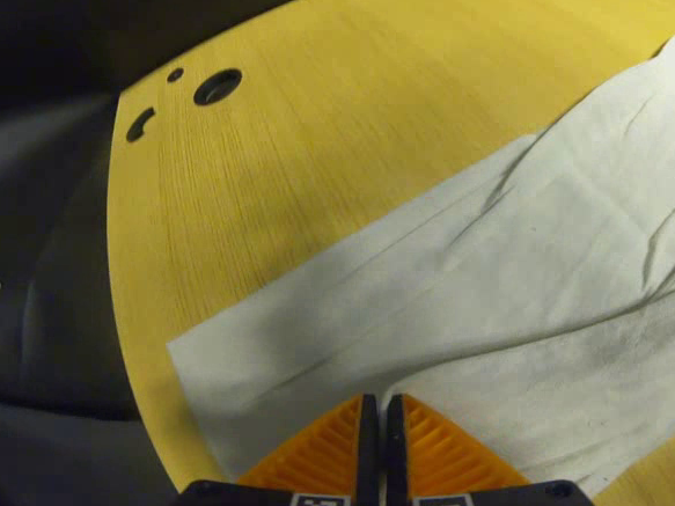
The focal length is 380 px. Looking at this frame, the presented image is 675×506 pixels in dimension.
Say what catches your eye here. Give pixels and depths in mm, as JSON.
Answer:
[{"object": "counter", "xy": [342, 97], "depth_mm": 253}, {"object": "trousers", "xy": [573, 248], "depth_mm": 169}]

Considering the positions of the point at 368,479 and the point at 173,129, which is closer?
the point at 368,479

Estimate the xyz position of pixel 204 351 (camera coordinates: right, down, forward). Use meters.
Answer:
(-0.082, 0.068, 0.210)

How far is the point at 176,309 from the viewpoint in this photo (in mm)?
229

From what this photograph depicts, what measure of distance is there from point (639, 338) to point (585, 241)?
0.223 feet

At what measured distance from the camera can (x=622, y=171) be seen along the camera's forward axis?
17.4cm

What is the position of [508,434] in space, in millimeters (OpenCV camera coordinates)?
(75, 98, 139)

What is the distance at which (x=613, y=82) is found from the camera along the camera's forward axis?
0.636ft

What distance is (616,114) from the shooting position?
7.35 inches

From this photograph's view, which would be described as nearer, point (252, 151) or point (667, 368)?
point (667, 368)

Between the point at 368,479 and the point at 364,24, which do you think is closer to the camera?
the point at 368,479

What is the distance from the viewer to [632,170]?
17.1 cm

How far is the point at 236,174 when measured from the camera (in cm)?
25.5

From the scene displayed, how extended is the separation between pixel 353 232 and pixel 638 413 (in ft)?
0.642

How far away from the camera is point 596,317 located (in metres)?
0.151

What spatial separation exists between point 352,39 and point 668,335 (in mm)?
341

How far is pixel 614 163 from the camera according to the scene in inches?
6.97
